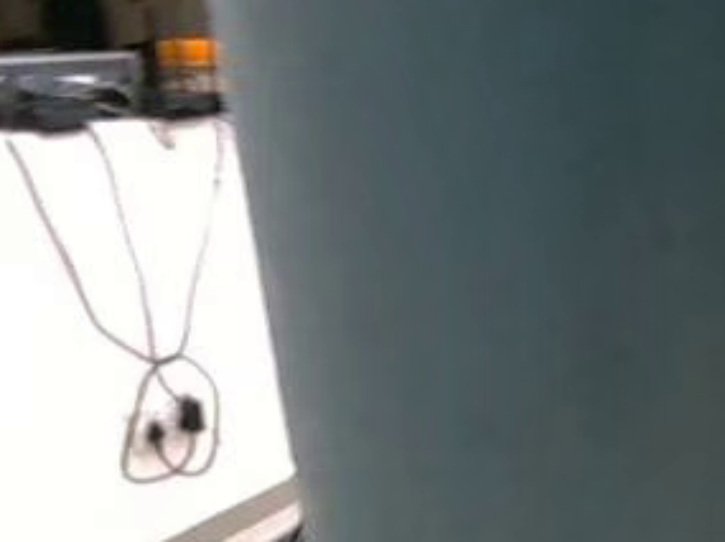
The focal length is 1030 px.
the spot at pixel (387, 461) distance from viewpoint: 5.0 cm
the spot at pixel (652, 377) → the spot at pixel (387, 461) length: 1.5 cm
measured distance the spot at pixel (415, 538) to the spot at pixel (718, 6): 2.9 cm
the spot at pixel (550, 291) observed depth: 4.2 cm
